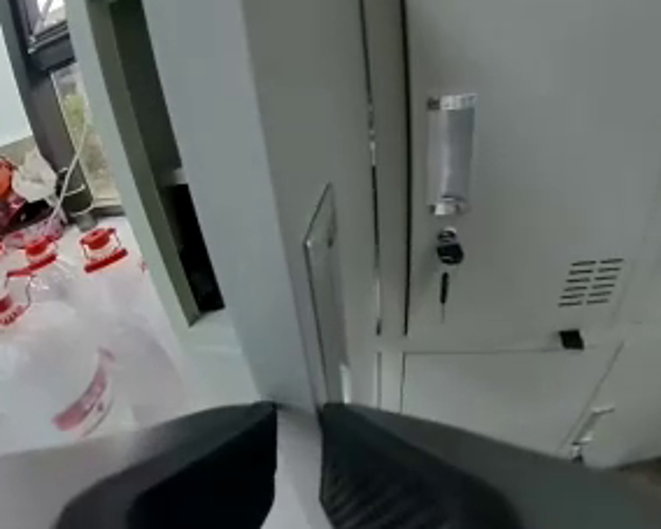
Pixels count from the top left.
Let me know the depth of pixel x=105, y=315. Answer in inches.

Pixel x=105, y=315 sits about 29.2 inches away.

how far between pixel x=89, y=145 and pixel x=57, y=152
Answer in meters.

roughly 0.136 meters

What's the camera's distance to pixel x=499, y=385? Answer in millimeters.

That's 441 millimeters.

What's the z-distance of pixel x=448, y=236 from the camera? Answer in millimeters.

That's 327 millimeters.

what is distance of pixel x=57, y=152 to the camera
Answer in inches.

Depth: 43.6 inches.

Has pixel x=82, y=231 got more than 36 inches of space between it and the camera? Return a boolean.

True

